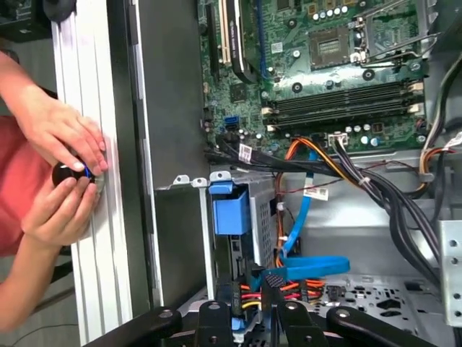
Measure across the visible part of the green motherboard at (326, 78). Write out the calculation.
Real size: about 24.6 cm
Edge pixels: (203, 78), (422, 78)
Size in the image = 422 - 203 = 219 px
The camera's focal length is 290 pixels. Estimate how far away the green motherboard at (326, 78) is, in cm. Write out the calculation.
Depth = focal length * real size / size in the image = 290 * 24.6 / 219 = 32.6 cm
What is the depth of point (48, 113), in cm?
44.3
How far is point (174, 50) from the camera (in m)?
0.30
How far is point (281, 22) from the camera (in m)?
0.34
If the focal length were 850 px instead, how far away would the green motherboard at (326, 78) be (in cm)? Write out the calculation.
Depth = focal length * real size / size in the image = 850 * 24.6 / 219 = 95.5 cm
